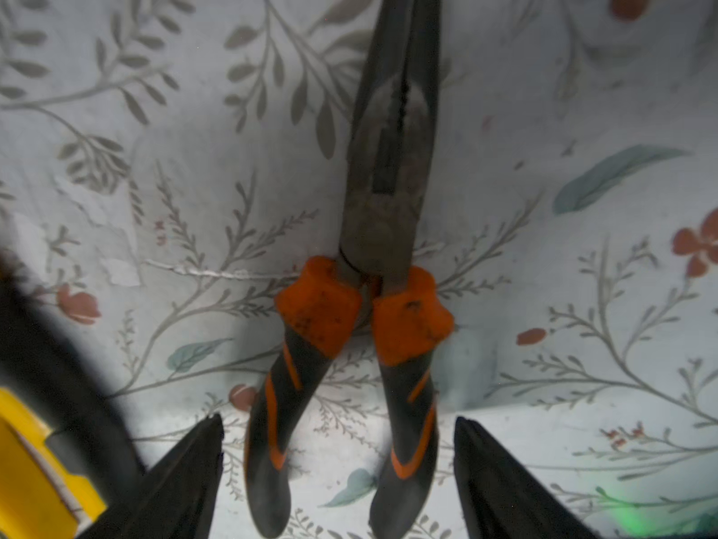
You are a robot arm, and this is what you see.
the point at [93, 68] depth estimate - 6.3 centimetres
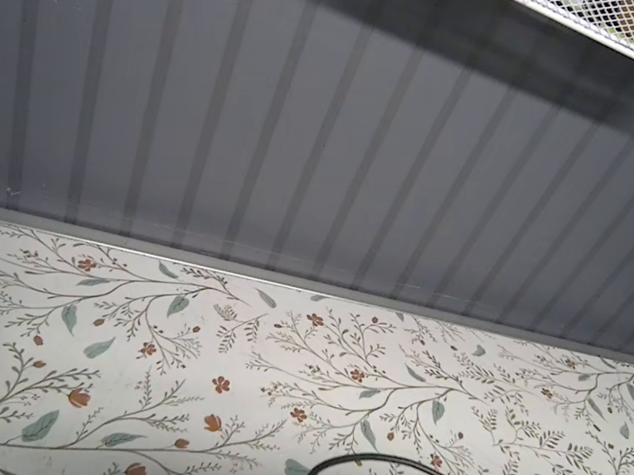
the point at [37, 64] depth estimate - 51.3 centimetres
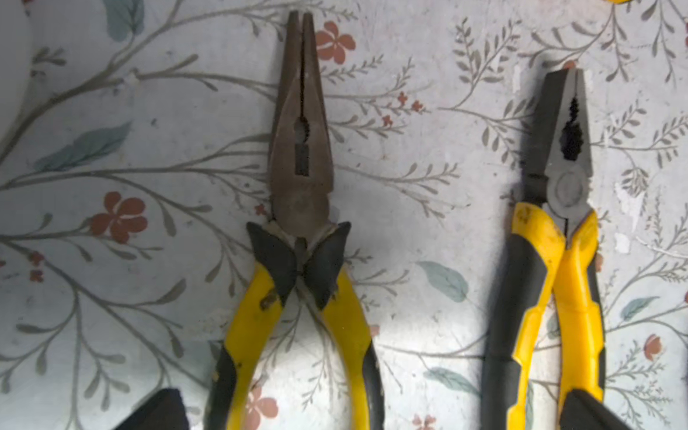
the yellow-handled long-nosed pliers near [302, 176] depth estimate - 12.2 centimetres
